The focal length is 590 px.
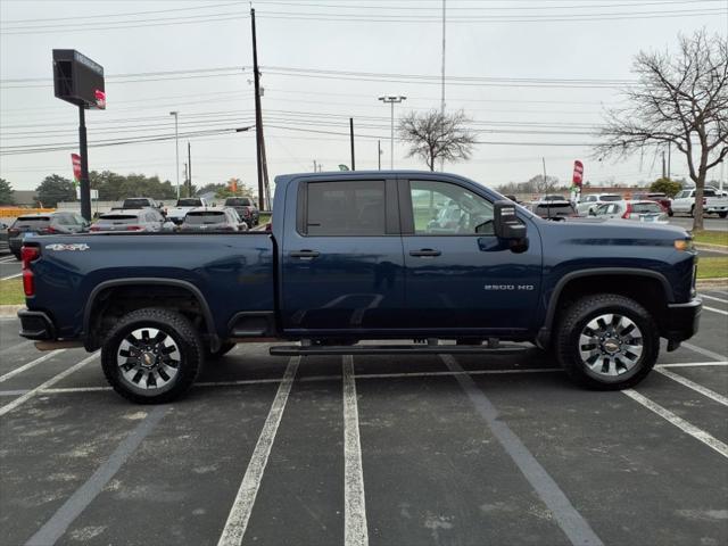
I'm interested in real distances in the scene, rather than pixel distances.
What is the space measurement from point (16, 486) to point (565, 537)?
324 cm

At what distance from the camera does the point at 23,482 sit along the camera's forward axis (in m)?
3.70

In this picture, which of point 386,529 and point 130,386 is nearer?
point 386,529

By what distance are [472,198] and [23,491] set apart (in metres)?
3.98

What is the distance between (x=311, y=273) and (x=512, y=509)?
254cm

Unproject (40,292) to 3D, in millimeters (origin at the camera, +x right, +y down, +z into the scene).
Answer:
(-2776, 171, 5043)

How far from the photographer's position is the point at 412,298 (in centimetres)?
506

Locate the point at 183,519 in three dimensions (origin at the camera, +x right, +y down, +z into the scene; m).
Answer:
(-0.98, 1.34, 3.19)

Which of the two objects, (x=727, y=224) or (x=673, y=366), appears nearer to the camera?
(x=673, y=366)

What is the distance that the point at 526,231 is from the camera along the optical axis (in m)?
4.95

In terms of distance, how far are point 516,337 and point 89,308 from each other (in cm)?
374

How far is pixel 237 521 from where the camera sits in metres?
3.16

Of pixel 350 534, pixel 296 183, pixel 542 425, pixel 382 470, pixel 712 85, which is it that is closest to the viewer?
pixel 350 534

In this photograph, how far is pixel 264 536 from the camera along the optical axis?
9.86 ft

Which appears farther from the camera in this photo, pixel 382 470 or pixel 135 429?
pixel 135 429

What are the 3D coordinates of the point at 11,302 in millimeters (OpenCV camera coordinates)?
(-6134, 505, 10242)

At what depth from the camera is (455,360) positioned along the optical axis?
657 cm

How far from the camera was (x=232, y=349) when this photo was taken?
7.27 m

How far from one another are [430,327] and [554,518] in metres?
2.25

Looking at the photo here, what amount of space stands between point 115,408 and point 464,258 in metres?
3.30

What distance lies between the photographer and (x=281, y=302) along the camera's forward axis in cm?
508

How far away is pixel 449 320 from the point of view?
203 inches

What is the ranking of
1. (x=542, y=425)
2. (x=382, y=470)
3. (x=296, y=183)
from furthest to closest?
1. (x=296, y=183)
2. (x=542, y=425)
3. (x=382, y=470)
